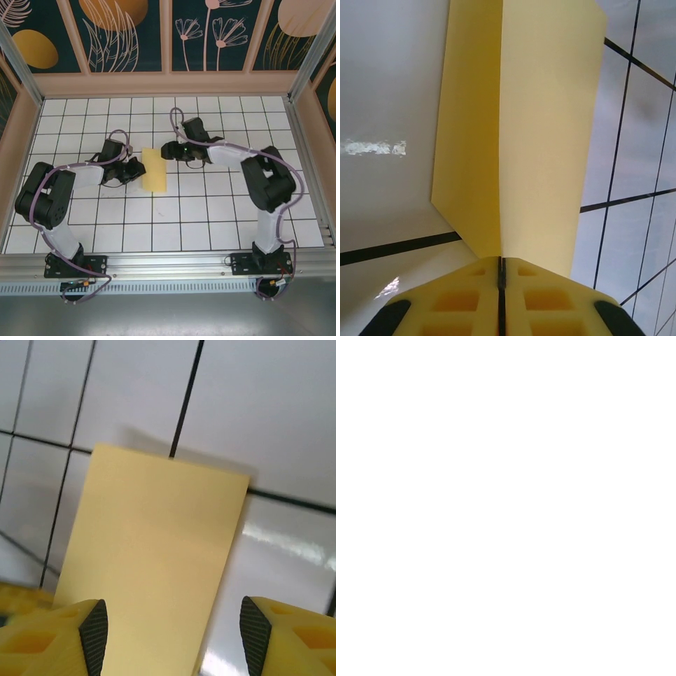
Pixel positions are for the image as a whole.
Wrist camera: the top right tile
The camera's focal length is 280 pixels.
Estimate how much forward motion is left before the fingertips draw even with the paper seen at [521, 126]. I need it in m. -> Close to 0.047 m.
